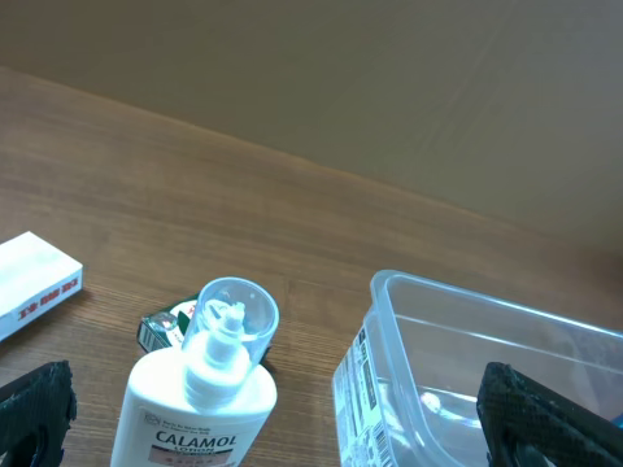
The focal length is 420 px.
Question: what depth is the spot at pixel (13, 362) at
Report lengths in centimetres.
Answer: The spot at pixel (13, 362) sits about 23.4 centimetres away.

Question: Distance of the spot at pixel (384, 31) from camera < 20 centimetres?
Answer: no

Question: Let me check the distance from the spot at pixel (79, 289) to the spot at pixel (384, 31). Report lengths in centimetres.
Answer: Roughly 46.1 centimetres in a straight line.

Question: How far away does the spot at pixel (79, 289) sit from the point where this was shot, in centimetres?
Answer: 29.3 centimetres, roughly.

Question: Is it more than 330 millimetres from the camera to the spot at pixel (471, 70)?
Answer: yes

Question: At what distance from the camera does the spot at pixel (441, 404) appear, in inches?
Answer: It's roughly 13.3 inches from the lens.

